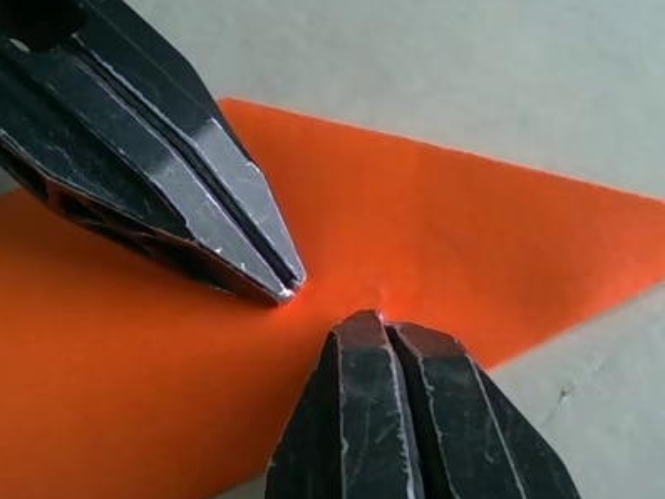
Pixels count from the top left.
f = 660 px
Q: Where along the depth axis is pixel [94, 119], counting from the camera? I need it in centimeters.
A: about 9.8 centimeters
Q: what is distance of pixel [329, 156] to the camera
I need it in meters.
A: about 0.126 meters
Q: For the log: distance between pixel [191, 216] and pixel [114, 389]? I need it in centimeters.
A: about 3.0 centimeters
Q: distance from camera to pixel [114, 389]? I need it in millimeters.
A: about 104 millimeters
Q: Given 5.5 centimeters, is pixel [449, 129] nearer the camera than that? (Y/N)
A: N
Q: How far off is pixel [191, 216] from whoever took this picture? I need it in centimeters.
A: about 10.0 centimeters
